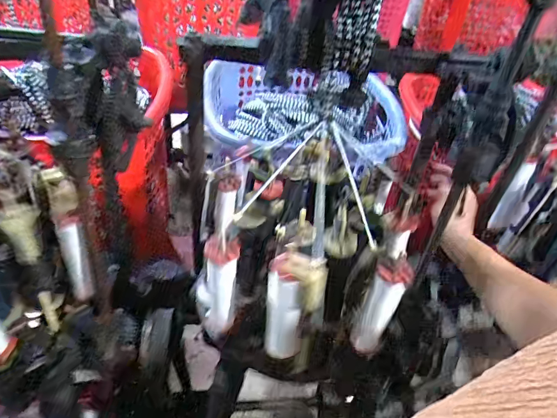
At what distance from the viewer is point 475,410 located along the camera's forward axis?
0.28 metres

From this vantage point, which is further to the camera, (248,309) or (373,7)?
(248,309)

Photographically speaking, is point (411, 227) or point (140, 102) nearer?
point (411, 227)

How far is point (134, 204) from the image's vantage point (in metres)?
0.83

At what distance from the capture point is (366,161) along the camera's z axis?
0.72 metres

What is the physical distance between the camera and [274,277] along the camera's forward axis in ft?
1.46

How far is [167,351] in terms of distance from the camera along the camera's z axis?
63.5cm

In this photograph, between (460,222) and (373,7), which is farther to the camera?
(460,222)

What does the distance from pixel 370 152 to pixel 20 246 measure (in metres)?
0.54

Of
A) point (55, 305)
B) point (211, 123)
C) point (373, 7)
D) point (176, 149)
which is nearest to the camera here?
point (373, 7)

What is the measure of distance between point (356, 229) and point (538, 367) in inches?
10.53

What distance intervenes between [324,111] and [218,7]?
0.50m

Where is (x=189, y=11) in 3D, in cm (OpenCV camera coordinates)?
(-23.5, -51.9, 107.6)

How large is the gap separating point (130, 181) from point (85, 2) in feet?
2.25

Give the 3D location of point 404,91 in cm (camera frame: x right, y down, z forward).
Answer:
(26.7, -25.1, 87.0)

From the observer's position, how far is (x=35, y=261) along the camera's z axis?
1.624 ft

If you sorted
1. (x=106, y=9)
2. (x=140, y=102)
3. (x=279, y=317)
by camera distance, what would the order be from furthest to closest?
1. (x=106, y=9)
2. (x=140, y=102)
3. (x=279, y=317)

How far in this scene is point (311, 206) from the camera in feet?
1.97

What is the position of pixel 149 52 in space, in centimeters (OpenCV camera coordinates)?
(-26.6, -32.3, 84.1)

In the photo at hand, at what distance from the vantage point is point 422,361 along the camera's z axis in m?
0.60

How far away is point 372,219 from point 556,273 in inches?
12.07

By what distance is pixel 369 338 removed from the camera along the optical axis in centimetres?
52.1

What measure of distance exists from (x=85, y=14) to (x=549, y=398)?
1.38 meters
